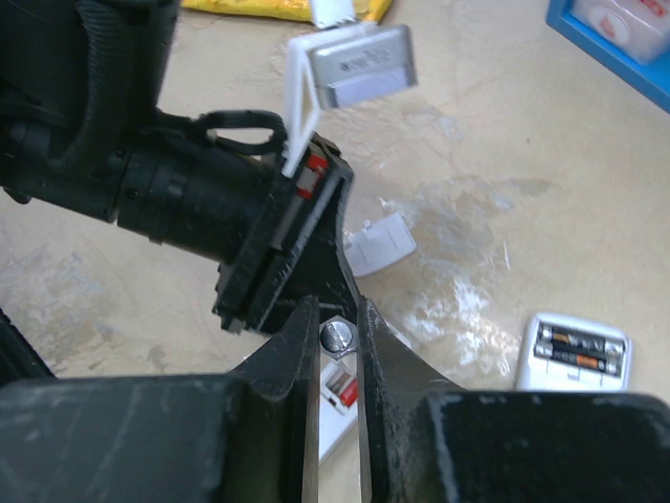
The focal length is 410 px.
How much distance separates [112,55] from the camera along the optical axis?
122 mm

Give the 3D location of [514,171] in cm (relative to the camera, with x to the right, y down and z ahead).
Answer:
(12.0, -6.1, 28.8)

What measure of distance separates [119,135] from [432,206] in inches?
8.14

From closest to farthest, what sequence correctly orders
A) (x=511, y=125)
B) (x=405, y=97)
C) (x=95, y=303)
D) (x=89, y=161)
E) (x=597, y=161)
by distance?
(x=89, y=161) < (x=597, y=161) < (x=511, y=125) < (x=405, y=97) < (x=95, y=303)

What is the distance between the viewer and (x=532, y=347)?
0.240m

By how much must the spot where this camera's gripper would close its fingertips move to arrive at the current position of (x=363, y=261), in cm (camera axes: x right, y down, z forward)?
(1.6, -1.5, 14.6)

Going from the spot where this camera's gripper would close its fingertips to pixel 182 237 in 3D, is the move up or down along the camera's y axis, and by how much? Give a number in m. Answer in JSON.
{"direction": "up", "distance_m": 0.027}

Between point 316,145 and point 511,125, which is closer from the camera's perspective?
point 316,145

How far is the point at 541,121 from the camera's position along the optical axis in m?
0.293

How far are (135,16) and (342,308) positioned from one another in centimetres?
16.2

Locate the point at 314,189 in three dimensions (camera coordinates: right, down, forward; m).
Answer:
(-0.013, -0.031, 0.185)

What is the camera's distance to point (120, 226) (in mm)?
185

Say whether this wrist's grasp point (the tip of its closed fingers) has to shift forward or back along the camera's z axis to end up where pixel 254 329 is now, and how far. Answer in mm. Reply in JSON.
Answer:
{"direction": "forward", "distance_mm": 59}

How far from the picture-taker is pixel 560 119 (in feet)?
0.951

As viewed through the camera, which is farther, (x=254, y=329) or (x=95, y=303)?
(x=95, y=303)

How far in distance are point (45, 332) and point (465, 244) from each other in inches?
14.20

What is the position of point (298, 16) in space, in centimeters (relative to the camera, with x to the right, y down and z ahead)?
(-4.0, -21.9, 37.0)

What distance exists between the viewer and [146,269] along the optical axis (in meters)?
0.348

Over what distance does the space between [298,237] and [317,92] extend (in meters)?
0.064

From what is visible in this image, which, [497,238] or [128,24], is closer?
[128,24]

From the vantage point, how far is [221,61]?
0.397 metres

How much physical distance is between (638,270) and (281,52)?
1.102 ft

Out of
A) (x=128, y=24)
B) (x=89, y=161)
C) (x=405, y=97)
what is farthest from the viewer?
(x=405, y=97)

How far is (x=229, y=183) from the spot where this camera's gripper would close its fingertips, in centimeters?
7.8

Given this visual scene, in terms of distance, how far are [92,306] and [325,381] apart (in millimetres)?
228

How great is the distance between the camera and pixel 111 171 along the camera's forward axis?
0.167 meters

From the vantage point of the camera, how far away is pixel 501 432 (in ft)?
0.104
